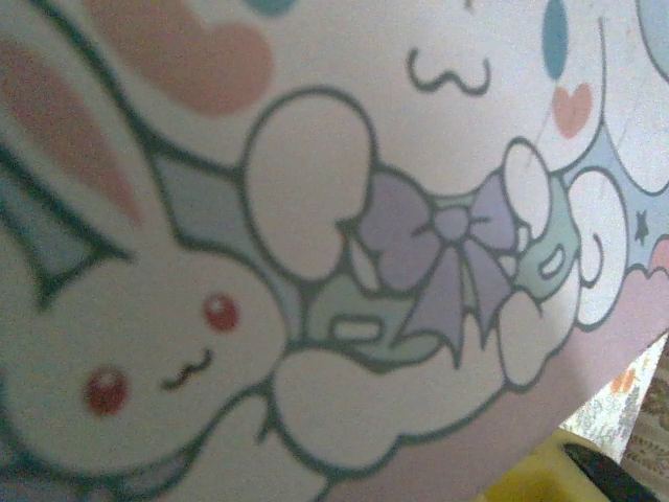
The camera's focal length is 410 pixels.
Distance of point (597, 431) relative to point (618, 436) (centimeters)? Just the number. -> 8.4
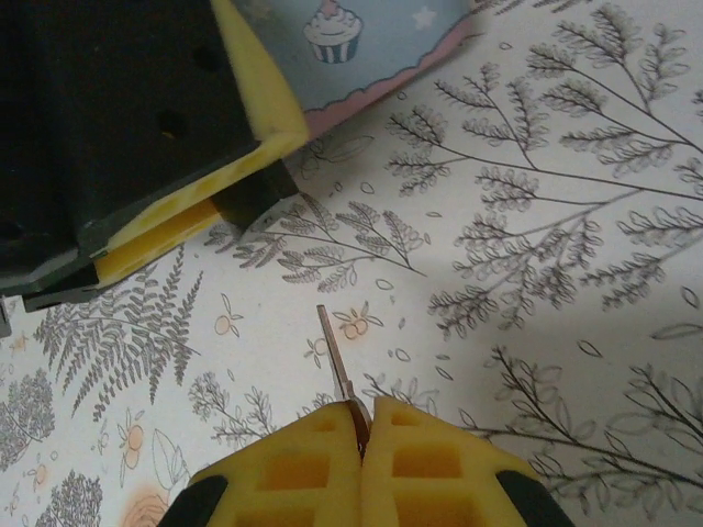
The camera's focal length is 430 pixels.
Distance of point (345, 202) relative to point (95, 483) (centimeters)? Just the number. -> 17.3
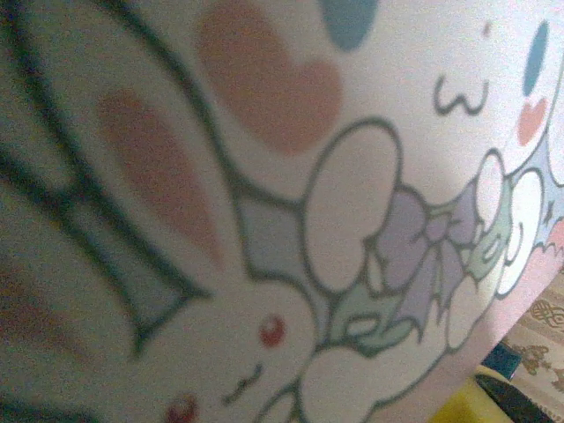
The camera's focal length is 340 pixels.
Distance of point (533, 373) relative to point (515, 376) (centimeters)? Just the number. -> 2.6
